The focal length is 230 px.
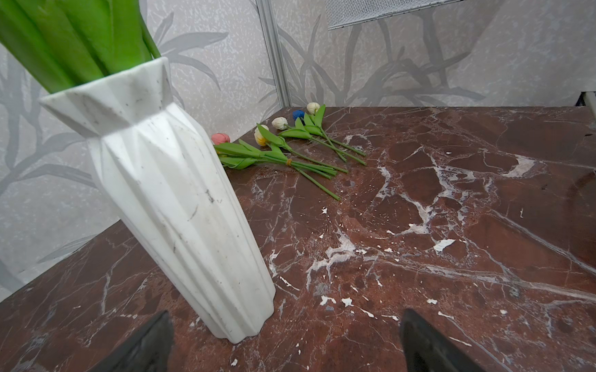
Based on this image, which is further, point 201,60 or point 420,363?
point 201,60

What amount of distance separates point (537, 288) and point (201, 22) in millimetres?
777

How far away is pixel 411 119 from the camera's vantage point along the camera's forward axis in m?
0.550

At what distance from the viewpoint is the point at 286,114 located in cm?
80.0

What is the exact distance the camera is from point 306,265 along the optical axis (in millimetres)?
296

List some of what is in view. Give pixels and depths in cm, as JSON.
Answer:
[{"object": "white faceted vase", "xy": [172, 200], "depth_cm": 14.8}]

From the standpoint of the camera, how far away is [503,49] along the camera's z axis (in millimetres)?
508

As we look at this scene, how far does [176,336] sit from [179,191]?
0.200 metres

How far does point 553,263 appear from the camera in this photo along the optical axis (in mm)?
243

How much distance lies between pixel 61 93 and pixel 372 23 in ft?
2.239

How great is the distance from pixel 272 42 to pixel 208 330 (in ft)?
2.597

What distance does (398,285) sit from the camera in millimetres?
254

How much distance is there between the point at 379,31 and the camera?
61.2 centimetres

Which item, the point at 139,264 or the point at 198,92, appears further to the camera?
the point at 198,92

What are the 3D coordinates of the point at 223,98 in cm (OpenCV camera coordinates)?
(-22.5, -24.3, 68.2)

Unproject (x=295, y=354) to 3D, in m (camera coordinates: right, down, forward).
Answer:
(-0.003, 0.153, 0.219)

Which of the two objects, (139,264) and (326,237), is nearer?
(326,237)

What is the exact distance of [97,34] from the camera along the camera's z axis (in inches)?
4.23
